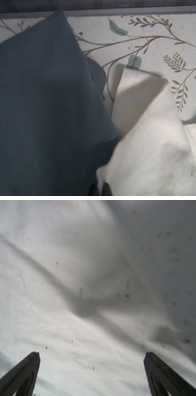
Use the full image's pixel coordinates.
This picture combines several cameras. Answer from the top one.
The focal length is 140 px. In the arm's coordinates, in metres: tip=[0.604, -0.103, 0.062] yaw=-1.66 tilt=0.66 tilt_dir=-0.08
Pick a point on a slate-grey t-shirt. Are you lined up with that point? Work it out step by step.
Slate-grey t-shirt: pixel (1, 129)
Spot straight below the gripper: (98, 178)
Gap right in the picture ≈ -0.078 m
Gap up in the picture ≈ 0.042 m
Picture right, in the arm's axes = (cos(yaw), sin(yaw)) = (cos(-1.66), sin(-1.66)) = (-0.089, -0.996)
Picture up, in the arm's axes = (-sin(yaw), cos(yaw)) = (0.996, -0.089)
Move = gap right * picture right + gap up * picture up = -0.078 * (-0.089, -0.996) + 0.042 * (0.996, -0.089) = (0.049, 0.074) m
Target = tip + move = (0.604, -0.103) + (0.049, 0.074) = (0.653, -0.029) m
Length of the move = sqrt(0.049^2 + 0.074^2) = 0.089 m
Lined up (within 0.02 m)? 0.089 >= 0.02, so no
